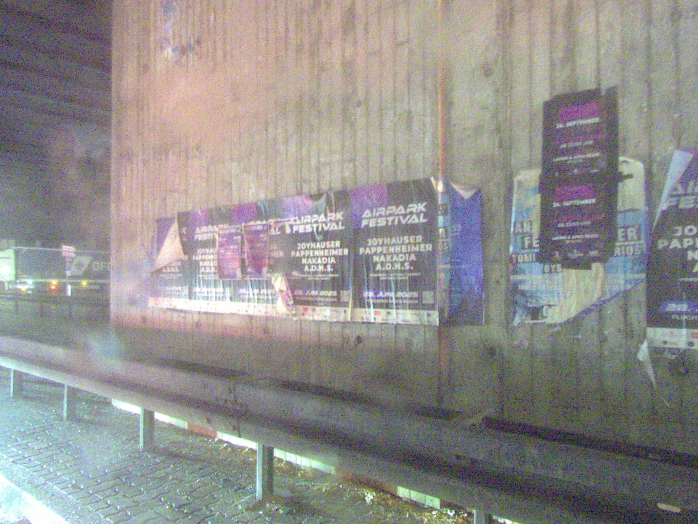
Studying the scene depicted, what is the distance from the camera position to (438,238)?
9.28 ft

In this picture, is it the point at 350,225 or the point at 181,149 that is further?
the point at 181,149

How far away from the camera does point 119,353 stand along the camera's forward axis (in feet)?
27.4

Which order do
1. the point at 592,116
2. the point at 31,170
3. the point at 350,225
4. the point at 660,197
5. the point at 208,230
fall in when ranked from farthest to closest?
1. the point at 31,170
2. the point at 208,230
3. the point at 350,225
4. the point at 592,116
5. the point at 660,197

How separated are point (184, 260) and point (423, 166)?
90.9 inches

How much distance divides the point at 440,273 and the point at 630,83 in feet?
4.03

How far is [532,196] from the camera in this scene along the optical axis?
257 cm

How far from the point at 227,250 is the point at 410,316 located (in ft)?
5.52

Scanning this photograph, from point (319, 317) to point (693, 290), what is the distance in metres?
1.99

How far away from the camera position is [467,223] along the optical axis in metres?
2.78

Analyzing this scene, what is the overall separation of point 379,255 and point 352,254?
0.21 m

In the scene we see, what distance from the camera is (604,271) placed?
7.71ft

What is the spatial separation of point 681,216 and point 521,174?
2.26ft

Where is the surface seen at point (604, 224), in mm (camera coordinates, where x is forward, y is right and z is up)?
(2360, 1179, 167)

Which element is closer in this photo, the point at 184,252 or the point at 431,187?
the point at 431,187

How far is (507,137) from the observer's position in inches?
104

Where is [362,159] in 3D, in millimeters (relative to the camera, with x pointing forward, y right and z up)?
(3138, 79, 639)

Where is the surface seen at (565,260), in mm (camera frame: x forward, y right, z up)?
(2450, 1042, 5)

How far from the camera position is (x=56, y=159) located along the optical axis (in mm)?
14504

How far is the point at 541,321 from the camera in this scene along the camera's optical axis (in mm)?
2501

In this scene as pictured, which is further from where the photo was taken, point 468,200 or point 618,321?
point 468,200

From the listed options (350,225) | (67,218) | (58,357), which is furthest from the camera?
(67,218)

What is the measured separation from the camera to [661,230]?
2249 mm
